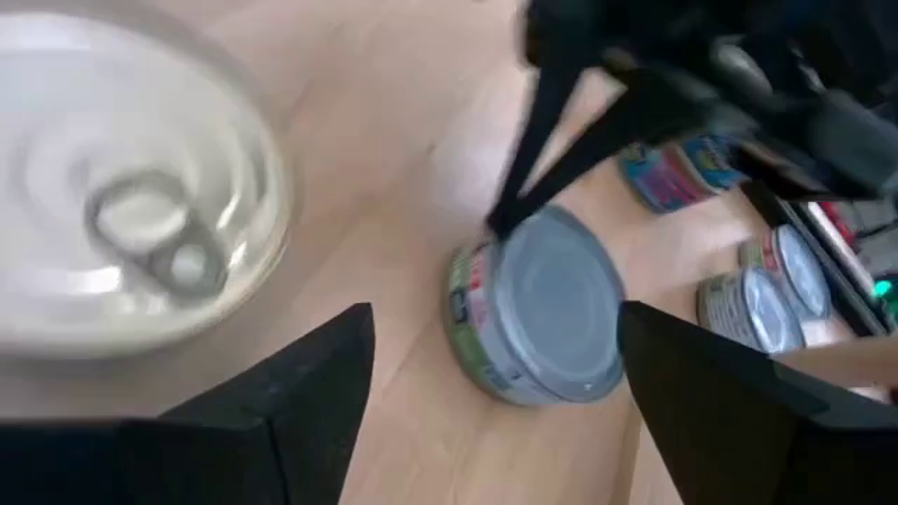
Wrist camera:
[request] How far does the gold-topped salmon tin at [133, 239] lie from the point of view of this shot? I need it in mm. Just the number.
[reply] 100
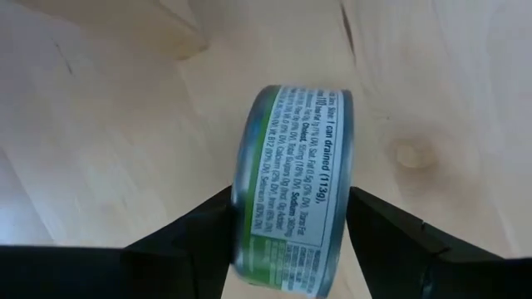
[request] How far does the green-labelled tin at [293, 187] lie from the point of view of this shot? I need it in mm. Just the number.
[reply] 85
